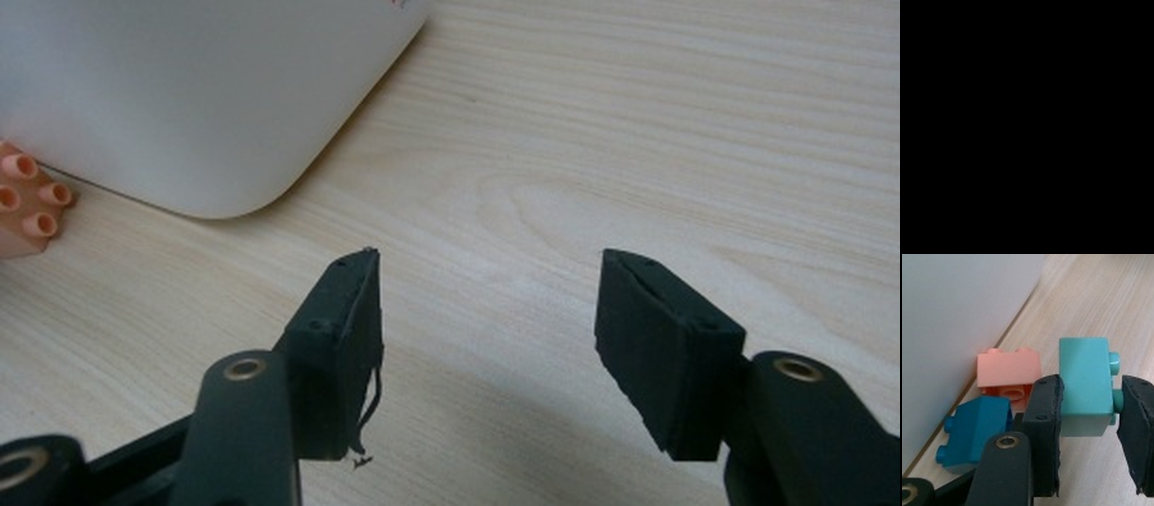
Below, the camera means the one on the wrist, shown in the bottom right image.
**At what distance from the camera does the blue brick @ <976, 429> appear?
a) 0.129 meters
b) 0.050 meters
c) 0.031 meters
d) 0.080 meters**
a)

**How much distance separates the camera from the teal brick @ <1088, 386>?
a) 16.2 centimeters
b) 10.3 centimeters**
b)

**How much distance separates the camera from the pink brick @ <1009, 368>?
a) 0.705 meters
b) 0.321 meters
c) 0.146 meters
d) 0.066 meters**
c)

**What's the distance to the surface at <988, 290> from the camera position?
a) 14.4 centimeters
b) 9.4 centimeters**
a)

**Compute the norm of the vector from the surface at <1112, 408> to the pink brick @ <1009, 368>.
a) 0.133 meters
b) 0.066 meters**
b)

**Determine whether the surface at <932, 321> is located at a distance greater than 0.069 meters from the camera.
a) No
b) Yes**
b)

